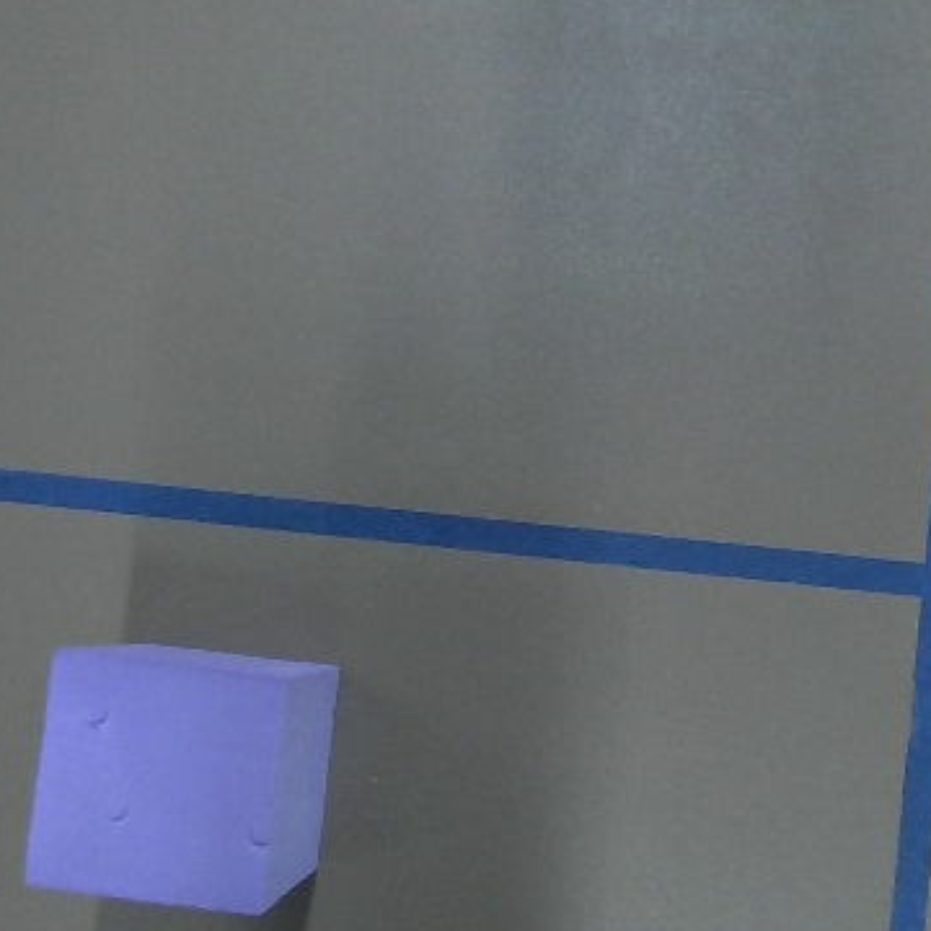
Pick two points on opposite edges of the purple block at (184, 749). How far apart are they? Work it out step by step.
Actual size ≈ 6.3 cm
Endpoints: (167, 904), (196, 652)
Apparent size = √((196 − 167)² + (904 − 652)²) = 254 px
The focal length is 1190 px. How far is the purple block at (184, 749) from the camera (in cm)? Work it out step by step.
Depth = focal length × actual size ÷ apparent size = 1190 × 6.3 ÷ 254 = 29.5 cm
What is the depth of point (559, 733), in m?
0.35
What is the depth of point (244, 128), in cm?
36.5
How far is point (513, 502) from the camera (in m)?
0.36
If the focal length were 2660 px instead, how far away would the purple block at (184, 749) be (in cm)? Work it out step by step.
Depth = focal length × actual size ÷ apparent size = 2660 × 6.3 ÷ 254 = 66.0 cm
